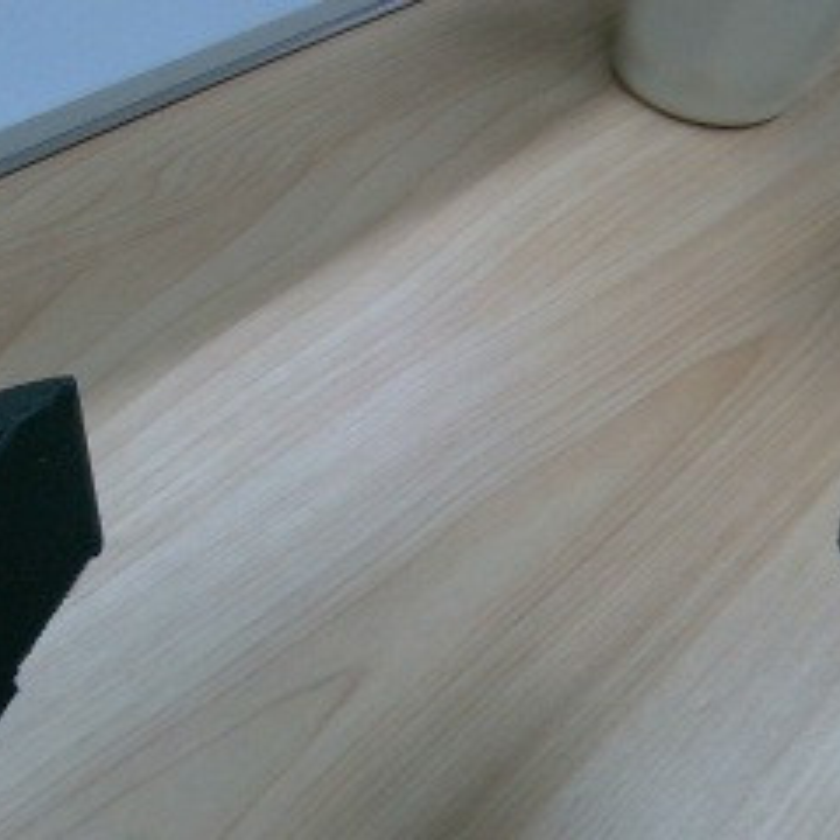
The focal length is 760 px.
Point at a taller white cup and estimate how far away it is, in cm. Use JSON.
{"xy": [712, 57], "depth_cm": 25.4}
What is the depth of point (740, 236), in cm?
24.3
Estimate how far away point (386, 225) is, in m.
0.233
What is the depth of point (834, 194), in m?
0.259
